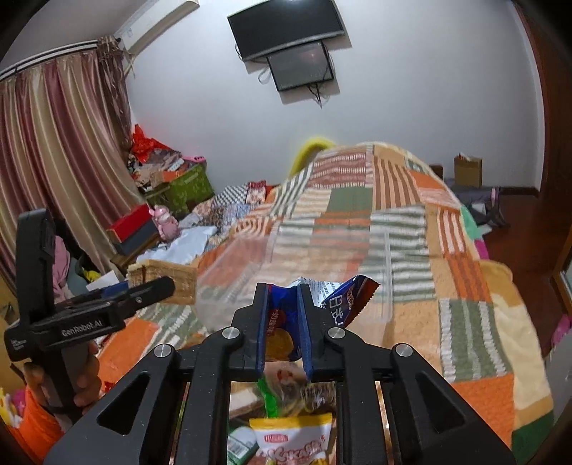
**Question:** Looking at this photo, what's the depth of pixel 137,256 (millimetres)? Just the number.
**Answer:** 1036

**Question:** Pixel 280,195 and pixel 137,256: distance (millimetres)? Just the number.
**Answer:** 894

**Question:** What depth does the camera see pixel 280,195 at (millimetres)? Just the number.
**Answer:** 673

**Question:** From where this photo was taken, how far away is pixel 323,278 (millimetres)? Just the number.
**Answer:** 352

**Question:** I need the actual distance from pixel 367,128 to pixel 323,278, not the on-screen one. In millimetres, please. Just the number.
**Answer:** 1367

